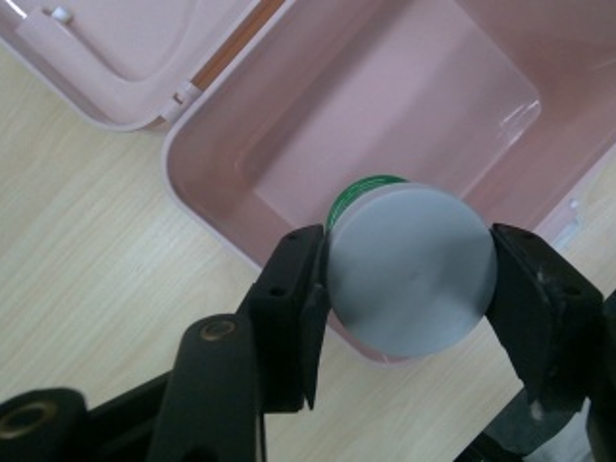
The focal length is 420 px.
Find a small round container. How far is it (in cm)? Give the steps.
Pixel: (410, 247)
Opposite edges: (411, 183), (411, 357)
Span in pixels = 357 − 183 = 174 px
Physical span ≈ 4.1 cm
Depth = focal length × physical span ÷ span in pixels = 420 × 4.1 ÷ 174 = 9.9 cm
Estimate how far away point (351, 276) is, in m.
0.09
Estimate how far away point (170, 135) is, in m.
0.18
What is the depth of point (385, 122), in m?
0.31
